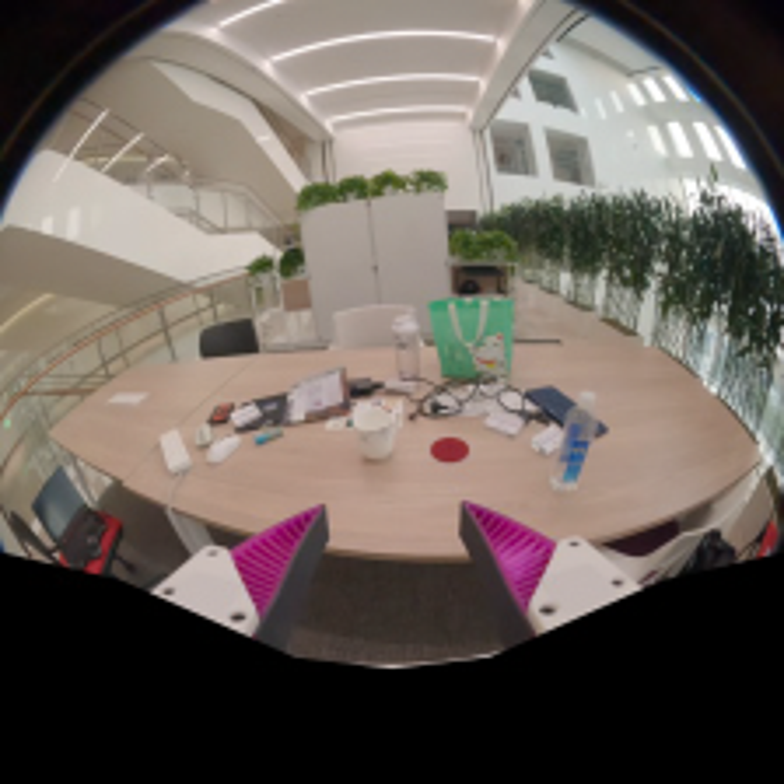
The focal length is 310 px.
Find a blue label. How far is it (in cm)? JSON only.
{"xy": [575, 446], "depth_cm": 47.5}
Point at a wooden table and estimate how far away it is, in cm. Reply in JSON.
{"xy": [404, 509], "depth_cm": 55.0}
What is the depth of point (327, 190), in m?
2.724
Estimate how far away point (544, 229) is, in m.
3.690
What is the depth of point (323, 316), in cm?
338.9
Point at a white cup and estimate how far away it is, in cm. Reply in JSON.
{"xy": [376, 428], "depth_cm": 63.6}
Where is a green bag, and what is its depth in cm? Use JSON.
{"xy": [474, 337], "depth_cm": 92.9}
